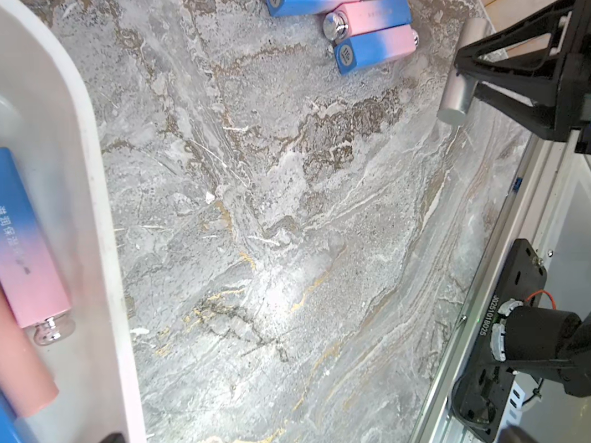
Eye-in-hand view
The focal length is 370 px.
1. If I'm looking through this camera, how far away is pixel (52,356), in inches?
7 inches
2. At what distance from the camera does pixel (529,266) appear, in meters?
0.40 meters
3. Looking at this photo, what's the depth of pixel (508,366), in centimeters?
36 centimeters
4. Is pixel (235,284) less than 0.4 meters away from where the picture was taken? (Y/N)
Y
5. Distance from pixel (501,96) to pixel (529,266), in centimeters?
21 centimeters
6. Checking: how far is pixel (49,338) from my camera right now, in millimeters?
167 millimeters
